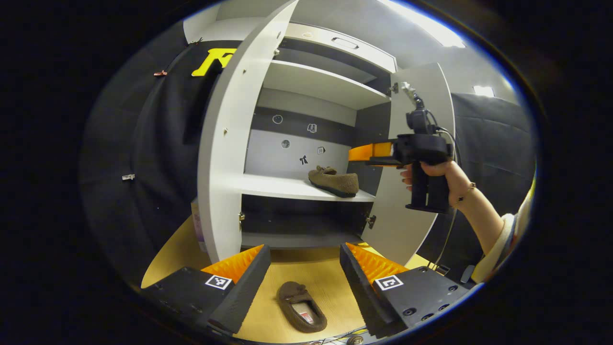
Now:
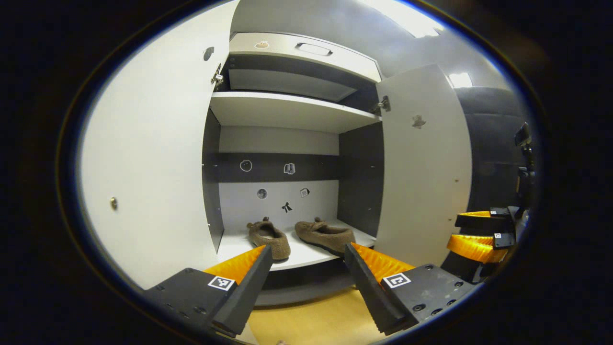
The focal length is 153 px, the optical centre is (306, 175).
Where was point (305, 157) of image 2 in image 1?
[327, 122]
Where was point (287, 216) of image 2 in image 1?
[303, 167]
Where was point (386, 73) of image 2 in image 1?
[401, 67]
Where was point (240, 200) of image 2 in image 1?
[266, 145]
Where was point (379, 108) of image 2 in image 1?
[390, 91]
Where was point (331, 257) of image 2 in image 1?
[335, 197]
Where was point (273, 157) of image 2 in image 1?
[301, 117]
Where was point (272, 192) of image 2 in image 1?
[294, 144]
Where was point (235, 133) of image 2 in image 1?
[273, 94]
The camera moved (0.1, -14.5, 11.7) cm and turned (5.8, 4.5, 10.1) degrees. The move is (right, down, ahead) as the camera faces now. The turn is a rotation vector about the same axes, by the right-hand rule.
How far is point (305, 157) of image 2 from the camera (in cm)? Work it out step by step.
Match in image 1: (327, 122)
Lens distortion: too large to triangulate
Estimated depth ≈ 60.8 cm
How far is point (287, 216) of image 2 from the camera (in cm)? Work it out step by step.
Match in image 1: (303, 167)
Lens distortion: too large to triangulate
Estimated depth ≈ 59.1 cm
